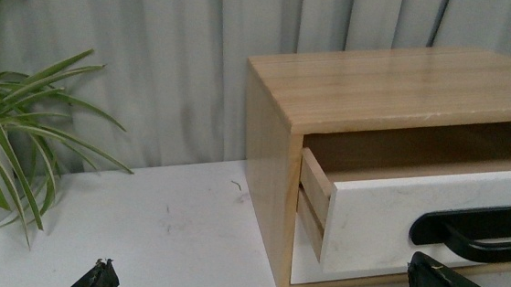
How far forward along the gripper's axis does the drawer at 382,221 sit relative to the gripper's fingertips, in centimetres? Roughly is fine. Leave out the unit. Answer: 13
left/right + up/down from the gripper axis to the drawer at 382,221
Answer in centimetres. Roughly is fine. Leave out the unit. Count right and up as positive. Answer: (11, -9)
